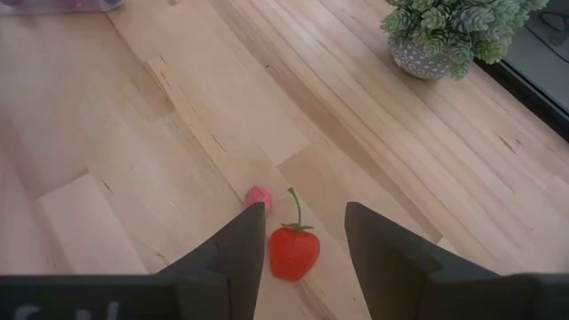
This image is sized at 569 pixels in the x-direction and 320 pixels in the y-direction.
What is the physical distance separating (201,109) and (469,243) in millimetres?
301

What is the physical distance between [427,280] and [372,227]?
0.084 ft

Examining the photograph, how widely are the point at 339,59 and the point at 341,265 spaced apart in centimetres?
24.8

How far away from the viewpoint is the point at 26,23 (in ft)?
1.00

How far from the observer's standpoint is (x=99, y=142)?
262 millimetres

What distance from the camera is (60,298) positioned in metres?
0.04

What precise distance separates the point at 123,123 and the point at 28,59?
12.2 cm

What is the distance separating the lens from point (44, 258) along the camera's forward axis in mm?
216

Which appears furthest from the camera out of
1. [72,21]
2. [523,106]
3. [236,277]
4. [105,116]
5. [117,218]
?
[523,106]

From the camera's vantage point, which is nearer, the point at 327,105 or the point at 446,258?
the point at 446,258

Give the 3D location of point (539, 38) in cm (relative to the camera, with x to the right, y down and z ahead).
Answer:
(40.0, -19.2, 44.5)

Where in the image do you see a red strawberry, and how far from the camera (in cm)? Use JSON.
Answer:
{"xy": [293, 252], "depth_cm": 21.9}

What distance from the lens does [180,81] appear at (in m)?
0.31

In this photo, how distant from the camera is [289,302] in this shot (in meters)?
0.23

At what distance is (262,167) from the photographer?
280 mm

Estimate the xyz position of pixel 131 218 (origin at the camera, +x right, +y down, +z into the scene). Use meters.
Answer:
(-0.126, 0.047, 0.239)

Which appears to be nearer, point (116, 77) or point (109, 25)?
point (116, 77)

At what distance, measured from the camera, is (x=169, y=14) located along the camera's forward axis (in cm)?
34.7
